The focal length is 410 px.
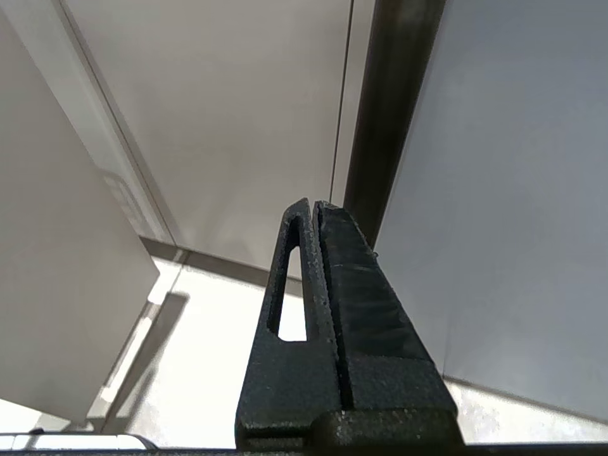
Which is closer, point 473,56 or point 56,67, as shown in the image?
point 473,56

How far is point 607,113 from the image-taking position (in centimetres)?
28.6

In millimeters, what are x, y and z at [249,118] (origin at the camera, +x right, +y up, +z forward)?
(-65, 131, 489)

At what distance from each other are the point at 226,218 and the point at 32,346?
328 mm

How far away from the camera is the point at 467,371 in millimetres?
762

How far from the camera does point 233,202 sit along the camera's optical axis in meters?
0.647

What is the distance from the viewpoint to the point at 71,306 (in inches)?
21.92

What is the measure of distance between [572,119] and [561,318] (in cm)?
31.2

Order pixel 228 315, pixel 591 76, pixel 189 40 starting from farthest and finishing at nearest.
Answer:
1. pixel 228 315
2. pixel 189 40
3. pixel 591 76

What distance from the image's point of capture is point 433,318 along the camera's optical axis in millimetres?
613

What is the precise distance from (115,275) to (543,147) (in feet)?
1.985

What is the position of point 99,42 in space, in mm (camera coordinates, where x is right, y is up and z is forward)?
(-229, 208, 453)

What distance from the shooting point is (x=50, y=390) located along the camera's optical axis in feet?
1.829

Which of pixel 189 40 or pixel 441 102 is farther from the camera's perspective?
pixel 189 40

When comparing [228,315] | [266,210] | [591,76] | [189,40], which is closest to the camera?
[591,76]

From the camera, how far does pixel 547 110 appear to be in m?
0.296

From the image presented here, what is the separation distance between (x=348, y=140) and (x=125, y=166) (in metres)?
0.375

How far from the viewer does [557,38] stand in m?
0.257

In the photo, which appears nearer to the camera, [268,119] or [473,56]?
[473,56]

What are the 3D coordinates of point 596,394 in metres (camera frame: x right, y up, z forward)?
(0.470, -0.269, 0.681)

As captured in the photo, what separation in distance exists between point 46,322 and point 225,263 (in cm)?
42.7

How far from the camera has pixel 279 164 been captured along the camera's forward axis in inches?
21.42

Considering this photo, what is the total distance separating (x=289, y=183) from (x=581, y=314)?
38.6 centimetres
